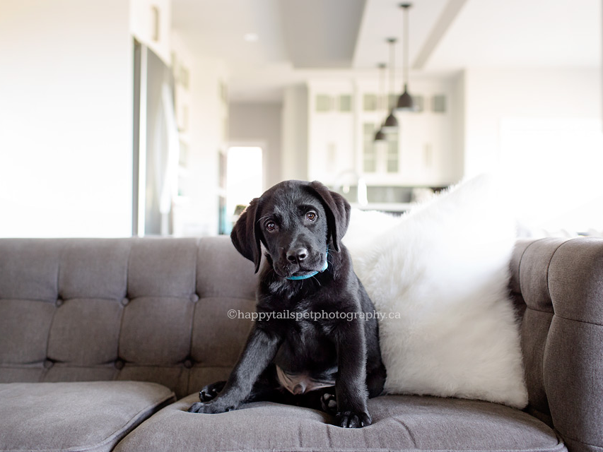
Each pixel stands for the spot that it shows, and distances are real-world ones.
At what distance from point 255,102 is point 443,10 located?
19.6 feet

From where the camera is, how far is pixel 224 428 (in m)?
1.10

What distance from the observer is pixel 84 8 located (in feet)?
12.2

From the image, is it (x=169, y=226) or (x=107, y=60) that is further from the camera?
(x=169, y=226)

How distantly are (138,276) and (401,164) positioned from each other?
276 inches

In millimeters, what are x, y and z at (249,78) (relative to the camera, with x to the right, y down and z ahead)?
(-942, -2666, 8937)

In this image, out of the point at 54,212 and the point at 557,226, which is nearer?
the point at 54,212

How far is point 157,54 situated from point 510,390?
412cm

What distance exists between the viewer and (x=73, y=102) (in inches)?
146

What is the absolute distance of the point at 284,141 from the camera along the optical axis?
30.9 ft

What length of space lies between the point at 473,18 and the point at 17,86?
14.5 feet

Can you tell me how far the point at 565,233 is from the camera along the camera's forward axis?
1.98 metres

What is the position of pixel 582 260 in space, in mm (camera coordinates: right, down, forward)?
(626, 78, 1106)

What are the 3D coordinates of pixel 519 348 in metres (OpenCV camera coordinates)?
(0.60, 0.34, 1.37)

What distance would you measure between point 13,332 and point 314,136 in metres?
7.11

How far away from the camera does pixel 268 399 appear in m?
1.40

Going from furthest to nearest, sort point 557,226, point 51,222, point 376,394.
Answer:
point 557,226, point 51,222, point 376,394

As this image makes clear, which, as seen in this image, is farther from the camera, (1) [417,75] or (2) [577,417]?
(1) [417,75]

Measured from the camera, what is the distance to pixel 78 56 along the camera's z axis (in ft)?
12.2

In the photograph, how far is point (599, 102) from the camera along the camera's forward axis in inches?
286

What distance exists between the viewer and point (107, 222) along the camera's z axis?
3784mm

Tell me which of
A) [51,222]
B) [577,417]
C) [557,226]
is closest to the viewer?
[577,417]

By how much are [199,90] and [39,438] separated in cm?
726
